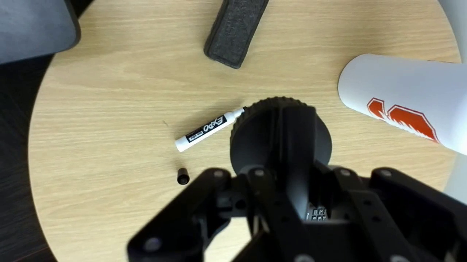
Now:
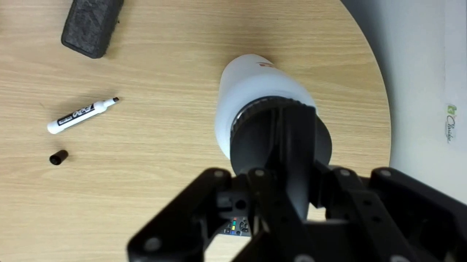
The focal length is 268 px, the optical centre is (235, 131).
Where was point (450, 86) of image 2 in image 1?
out of view
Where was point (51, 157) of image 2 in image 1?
[176, 177]
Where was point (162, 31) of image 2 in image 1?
[292, 37]
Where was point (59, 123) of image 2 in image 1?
[189, 139]
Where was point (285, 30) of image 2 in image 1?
[395, 30]
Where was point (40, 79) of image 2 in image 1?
[167, 96]
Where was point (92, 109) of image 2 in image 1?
[224, 121]
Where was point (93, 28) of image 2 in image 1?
[240, 38]
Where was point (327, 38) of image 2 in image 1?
[425, 35]
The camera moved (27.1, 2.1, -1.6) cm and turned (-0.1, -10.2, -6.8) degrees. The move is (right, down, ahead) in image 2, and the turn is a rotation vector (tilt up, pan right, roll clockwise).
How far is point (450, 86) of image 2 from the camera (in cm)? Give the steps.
Match in image 1: out of view, so can't triangulate
Estimated depth ≈ 29.2 cm
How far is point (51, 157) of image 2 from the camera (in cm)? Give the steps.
Match in image 1: (176, 177)
Lens distortion: small
With the camera's turn undone = (176, 177) rotated by (0.1, 10.2, 6.8) degrees = (220, 171)
Parallax in x = 220 - 51 = 169 px
Pixels from centre = 220 - 235 = -15 px
Depth = (focal length * move right - pixels from centre * move ahead) / parallax = (268 * 27.1 - (-15) * (-1.6)) / 169 = (7262.8 - 24) / 169 = 7238.8 / 169 = 42.8 cm
